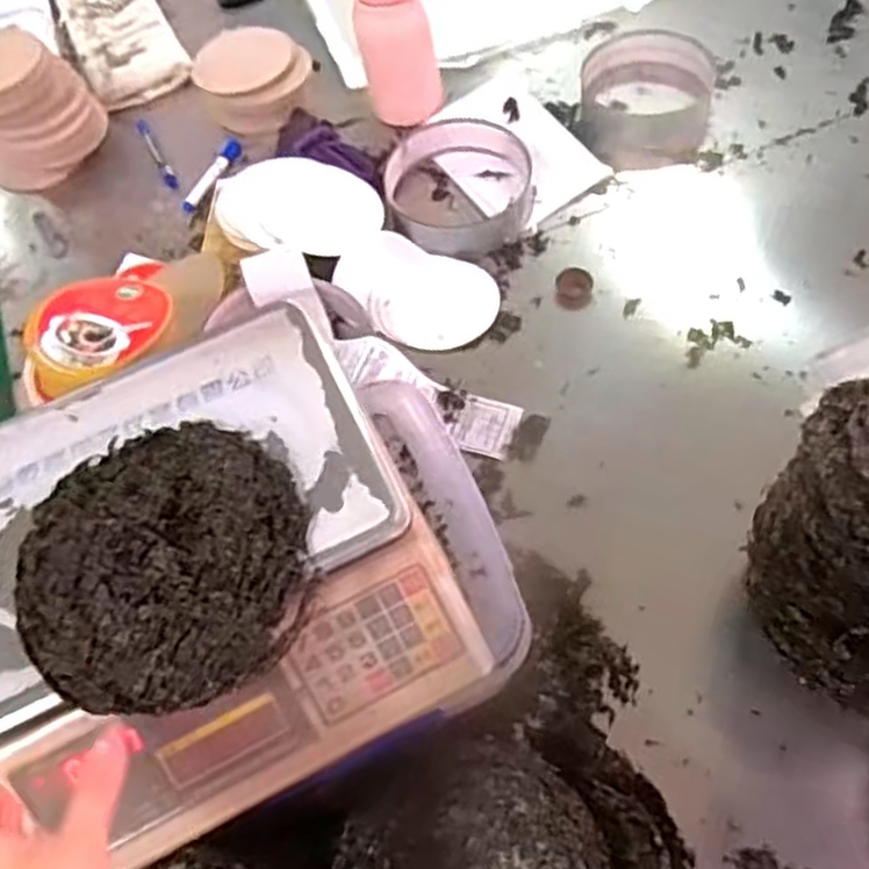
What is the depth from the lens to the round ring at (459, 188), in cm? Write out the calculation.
Edges: (383, 186), (535, 187)
Real size across the line of sight ≈ 19.3 cm
Size in the image = √((535 - 383)² + (187 - 186)²) = 152 px
Focal length ≈ 850 px
Depth = focal length · real size / size in the image = 850 · 19.3 / 152 = 107.9 cm
